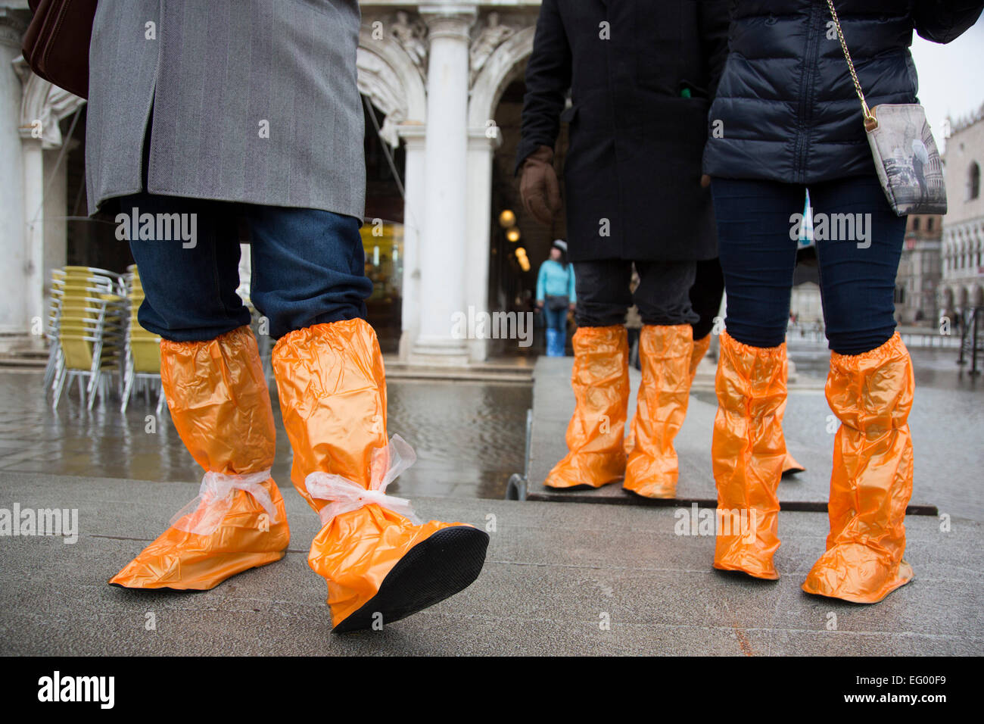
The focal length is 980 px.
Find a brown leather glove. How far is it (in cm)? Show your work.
Position in the image: (540, 185)
Edges: (537, 149), (543, 223)
Apparent size = √((543 - 537)² + (223 - 149)²) = 74 px
True size ≈ 20.4 cm
Distance from the camera = focal length · true size / apparent size = 980 · 20.4 / 74 = 270.2 cm
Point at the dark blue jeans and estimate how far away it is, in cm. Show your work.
Position in the image: (281, 268)
Edges: (138, 268), (363, 268)
Apparent size = 363 - 138 = 225 px
True size ≈ 39.0 cm
Distance from the camera = focal length · true size / apparent size = 980 · 39.0 / 225 = 169.9 cm
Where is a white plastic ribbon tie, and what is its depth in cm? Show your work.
Position in the image: (377, 485)
Edges: (313, 497), (415, 461)
Apparent size = √((415 - 313)² + (497 - 461)²) = 108 px
True size ≈ 17.4 cm
Distance from the camera = focal length · true size / apparent size = 980 · 17.4 / 108 = 157.9 cm
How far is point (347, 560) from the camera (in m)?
1.504
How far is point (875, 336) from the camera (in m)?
1.905
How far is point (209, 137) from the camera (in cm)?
163.1
